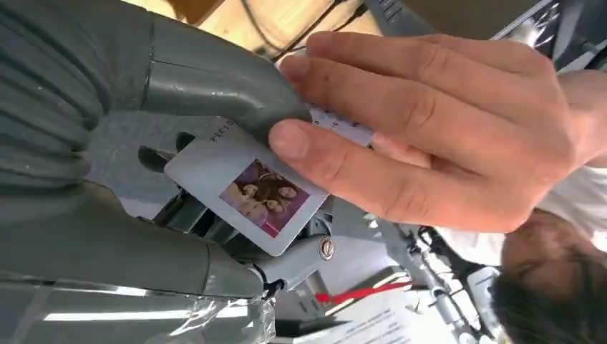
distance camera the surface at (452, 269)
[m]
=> approximately 1.82 m
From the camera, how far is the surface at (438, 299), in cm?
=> approximately 183 cm
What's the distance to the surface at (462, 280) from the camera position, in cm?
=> approximately 174 cm
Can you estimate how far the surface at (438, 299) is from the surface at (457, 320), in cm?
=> approximately 14 cm
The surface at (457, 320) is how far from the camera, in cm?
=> approximately 175 cm
